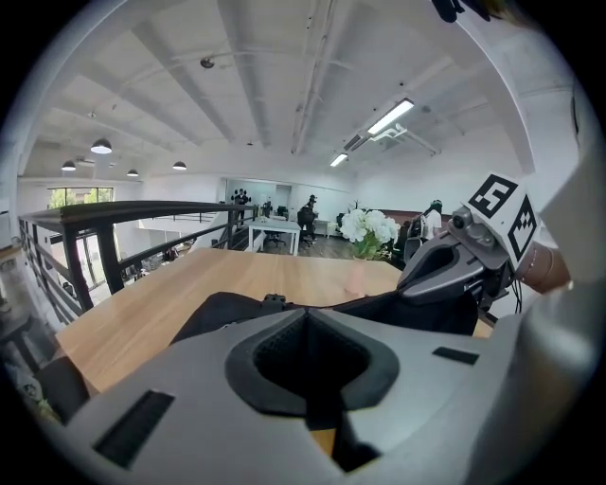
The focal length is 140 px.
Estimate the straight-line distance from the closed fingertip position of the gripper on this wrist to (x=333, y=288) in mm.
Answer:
420

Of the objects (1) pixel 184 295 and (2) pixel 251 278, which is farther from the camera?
(2) pixel 251 278

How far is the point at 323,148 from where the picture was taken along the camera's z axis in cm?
443.3

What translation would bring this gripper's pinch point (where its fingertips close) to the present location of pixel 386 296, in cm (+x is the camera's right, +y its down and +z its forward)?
(9.3, 1.5, 4.2)

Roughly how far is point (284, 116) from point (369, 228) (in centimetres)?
419.2

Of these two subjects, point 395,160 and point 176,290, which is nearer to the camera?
point 176,290

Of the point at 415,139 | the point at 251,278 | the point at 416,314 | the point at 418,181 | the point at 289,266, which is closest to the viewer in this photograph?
the point at 416,314

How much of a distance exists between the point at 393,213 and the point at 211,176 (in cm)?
636.0

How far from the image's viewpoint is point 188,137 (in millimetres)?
3464

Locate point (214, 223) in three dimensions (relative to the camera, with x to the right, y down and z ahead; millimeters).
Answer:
(-2506, -497, 3653)

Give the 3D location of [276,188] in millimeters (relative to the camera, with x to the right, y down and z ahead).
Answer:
(-1064, -2077, 5385)

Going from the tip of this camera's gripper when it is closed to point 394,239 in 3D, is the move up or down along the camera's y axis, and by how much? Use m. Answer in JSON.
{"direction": "up", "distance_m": 0.057}

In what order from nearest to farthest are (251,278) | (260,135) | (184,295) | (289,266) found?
(184,295), (251,278), (289,266), (260,135)

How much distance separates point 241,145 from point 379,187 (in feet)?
16.930

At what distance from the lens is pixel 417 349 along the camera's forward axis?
0.042 meters

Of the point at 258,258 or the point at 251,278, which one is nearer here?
the point at 251,278

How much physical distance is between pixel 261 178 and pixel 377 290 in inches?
222.38

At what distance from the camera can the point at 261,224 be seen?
7.604 ft

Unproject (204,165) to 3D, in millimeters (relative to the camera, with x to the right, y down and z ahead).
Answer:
(-3772, -2906, 4491)

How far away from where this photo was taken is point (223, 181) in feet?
16.105

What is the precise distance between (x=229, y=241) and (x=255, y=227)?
50.3cm

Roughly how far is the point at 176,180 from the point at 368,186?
724.6 centimetres

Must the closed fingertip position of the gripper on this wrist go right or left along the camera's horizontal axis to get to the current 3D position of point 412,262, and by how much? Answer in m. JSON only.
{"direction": "right", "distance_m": 0.146}

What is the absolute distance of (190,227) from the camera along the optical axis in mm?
4813

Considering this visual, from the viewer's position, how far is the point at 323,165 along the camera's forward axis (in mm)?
5152

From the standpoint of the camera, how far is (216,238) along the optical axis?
3.464 m

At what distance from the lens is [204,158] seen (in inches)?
173.46
